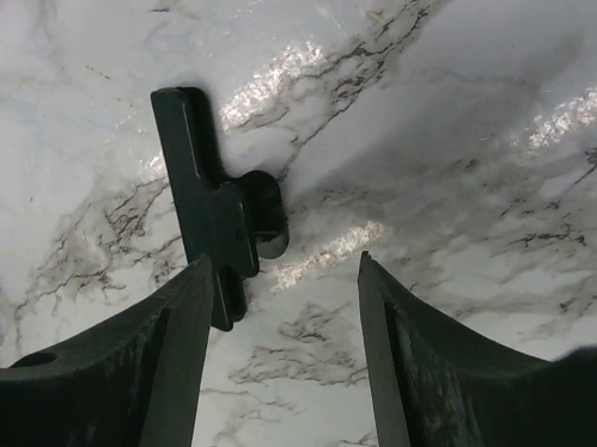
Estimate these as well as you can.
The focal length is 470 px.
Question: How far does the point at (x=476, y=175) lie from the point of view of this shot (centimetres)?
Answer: 15.5 centimeters

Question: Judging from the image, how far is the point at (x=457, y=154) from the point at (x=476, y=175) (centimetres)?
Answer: 0.9 centimeters

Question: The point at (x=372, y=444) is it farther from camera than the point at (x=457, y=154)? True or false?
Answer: true

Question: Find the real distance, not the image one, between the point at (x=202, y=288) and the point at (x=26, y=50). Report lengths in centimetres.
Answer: 13.0 centimeters

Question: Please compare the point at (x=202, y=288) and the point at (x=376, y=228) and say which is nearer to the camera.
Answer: the point at (x=202, y=288)

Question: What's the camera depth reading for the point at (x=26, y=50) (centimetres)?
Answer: 18.5 centimeters

